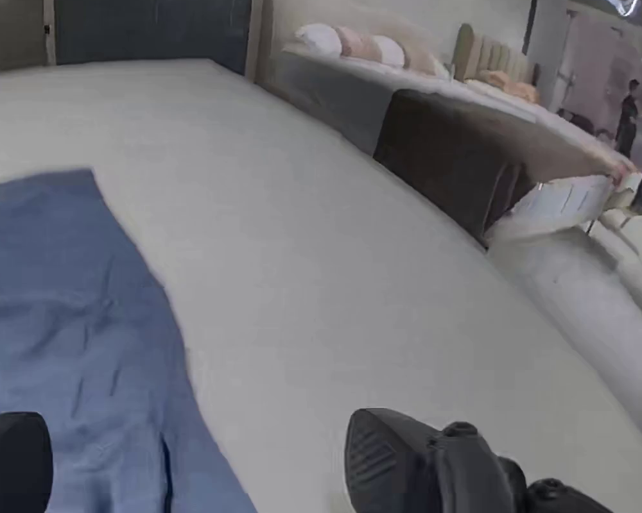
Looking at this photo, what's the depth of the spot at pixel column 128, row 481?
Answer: approximately 12.9 cm
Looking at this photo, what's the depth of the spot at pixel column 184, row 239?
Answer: approximately 28.4 cm
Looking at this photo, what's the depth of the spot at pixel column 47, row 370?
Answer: approximately 15.0 cm
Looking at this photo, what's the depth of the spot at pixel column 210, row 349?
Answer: approximately 20.8 cm
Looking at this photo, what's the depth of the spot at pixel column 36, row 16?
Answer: approximately 110.2 cm
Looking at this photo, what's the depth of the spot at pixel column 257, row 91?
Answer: approximately 79.4 cm
